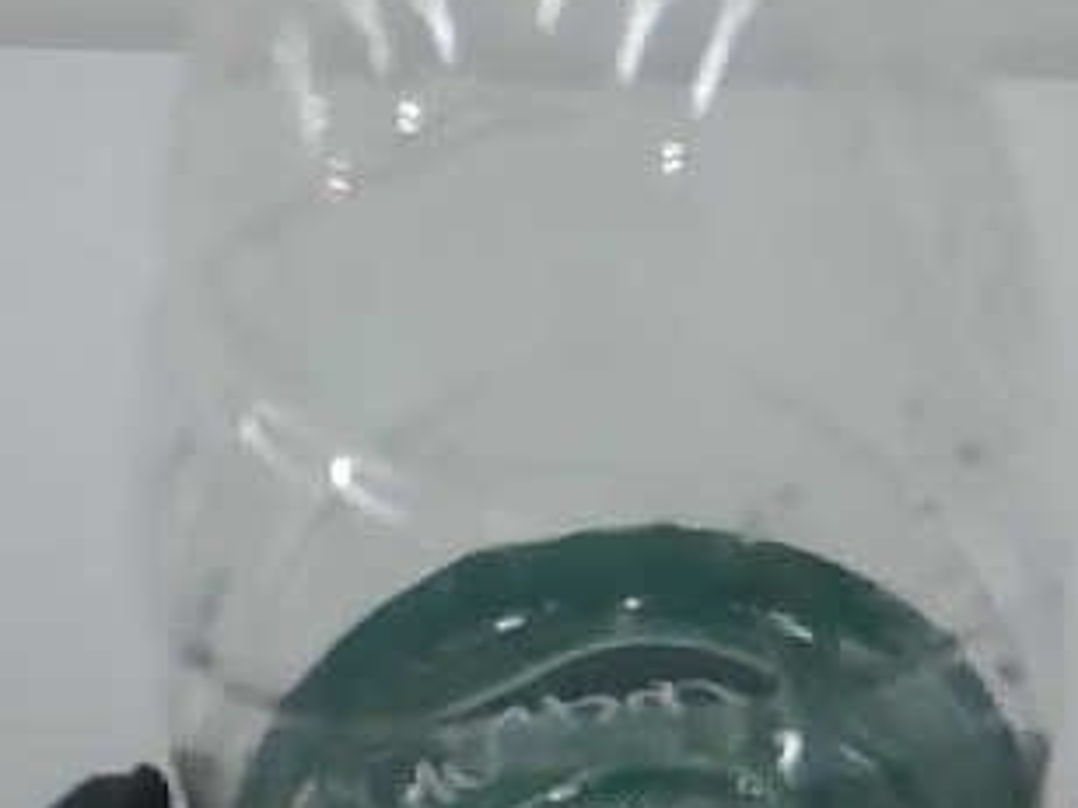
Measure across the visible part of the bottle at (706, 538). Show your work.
True size: about 14.0 cm
Endpoints: (159, 538), (1058, 538)
Size in pixels = 1058 - 159 = 899 px
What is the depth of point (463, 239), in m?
0.35
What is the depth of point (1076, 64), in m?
0.41
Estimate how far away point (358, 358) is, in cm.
31.1
